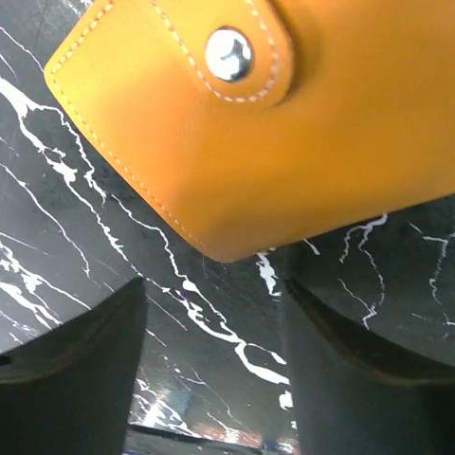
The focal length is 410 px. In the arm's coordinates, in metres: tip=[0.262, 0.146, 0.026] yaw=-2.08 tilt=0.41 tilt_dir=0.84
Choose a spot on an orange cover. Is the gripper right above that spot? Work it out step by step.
Orange cover: at (407, 99)
Going straight down, the gripper lands at: (224, 260)
Error right in the picture ≈ 0.042 m
Error up in the picture ≈ 0.083 m
Picture right, in the arm's axes = (cos(yaw), sin(yaw)) = (cos(-2.08), sin(-2.08)) = (-0.487, -0.873)
Picture up, in the arm's axes = (-sin(yaw), cos(yaw)) = (0.873, -0.487)
Move = error right × picture right + error up × picture up = 0.042 × (-0.487, -0.873) + 0.083 × (0.873, -0.487) = (0.052, -0.077) m
Target = tip + move = (0.262, 0.146) + (0.052, -0.077) = (0.314, 0.069) m
Length of the move = √(0.052² + (-0.077)²) = 0.093 m
Lined up (within 0.02 m)? 0.093 ≥ 0.02, so no
